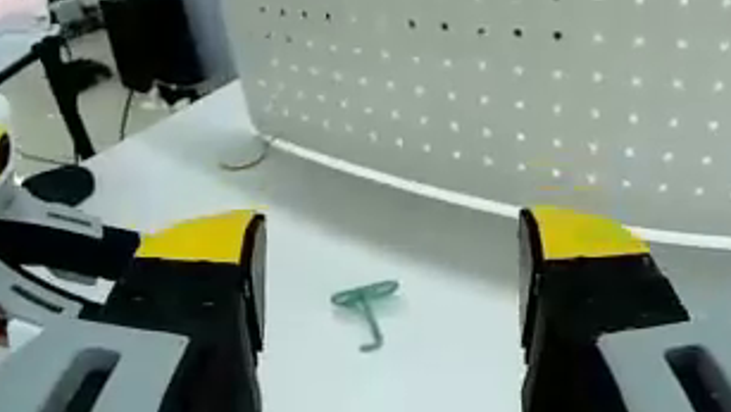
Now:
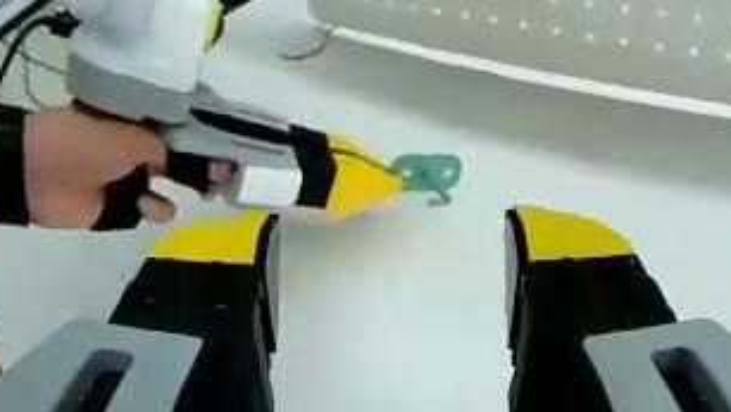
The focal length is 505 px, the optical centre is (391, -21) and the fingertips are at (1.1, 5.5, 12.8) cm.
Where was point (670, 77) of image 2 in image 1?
[604, 205]
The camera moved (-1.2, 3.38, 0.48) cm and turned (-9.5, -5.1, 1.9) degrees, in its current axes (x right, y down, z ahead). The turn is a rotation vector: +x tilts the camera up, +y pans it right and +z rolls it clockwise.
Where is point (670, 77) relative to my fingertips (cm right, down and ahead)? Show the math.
Same point in image 1: (604, 205)
Lens distortion: too large to triangulate
Depth by eye ≈ 30.4 cm
Right of the camera ≈ 19.1 cm
Down from the camera ≈ 6.7 cm
Offset = (right, down, depth) - fingertips = (19.1, 6.7, 30.4) - (1.1, 5.5, 12.8) = (18.0, 1.2, 17.6) cm
Would closing now pinch that exact spot? no
